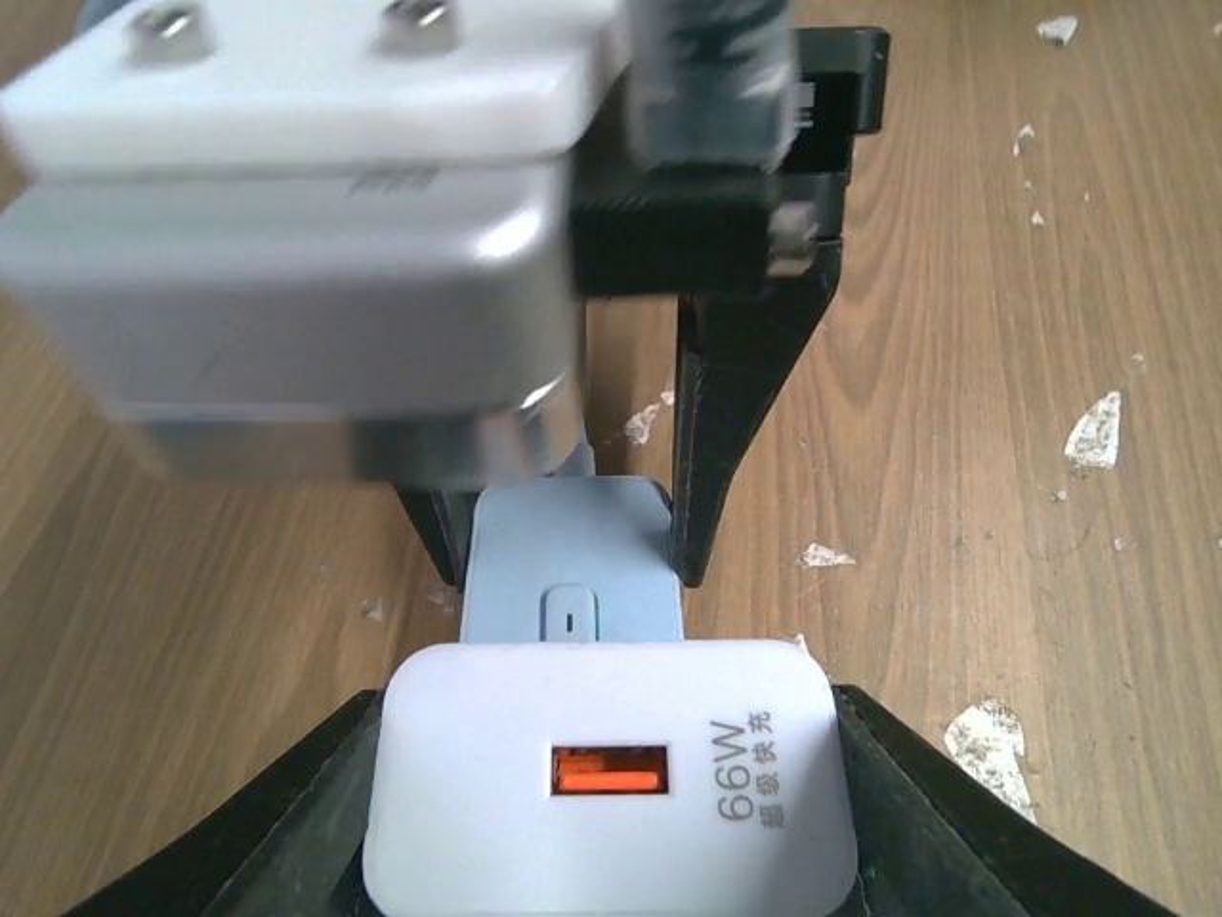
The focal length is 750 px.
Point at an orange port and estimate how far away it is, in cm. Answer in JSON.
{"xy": [583, 772], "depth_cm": 8.1}
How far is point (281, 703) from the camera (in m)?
0.17
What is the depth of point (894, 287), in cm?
22.6
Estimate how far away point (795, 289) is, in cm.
11.1
